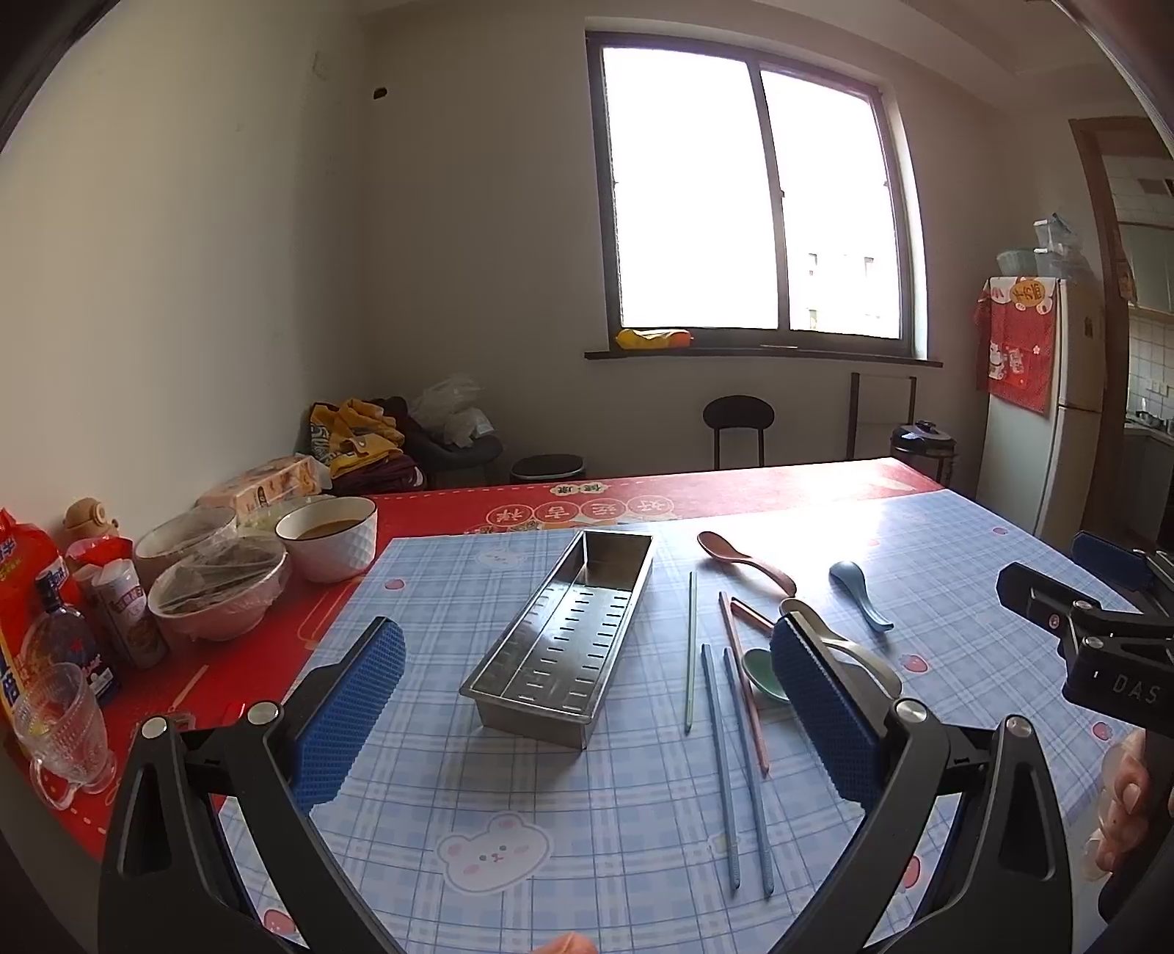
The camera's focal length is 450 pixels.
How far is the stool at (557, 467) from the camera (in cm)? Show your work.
True size ~ 22.9 cm
Opposite edges: (511, 470), (584, 466)
Apparent size = sqrt((584 - 511)**2 + (470 - 466)**2) = 73 px
Depth = focal length * true size / apparent size = 450 * 22.9 / 73 = 141.2 cm
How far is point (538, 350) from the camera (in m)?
1.438
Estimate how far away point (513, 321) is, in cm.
140.5
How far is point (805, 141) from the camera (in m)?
1.317
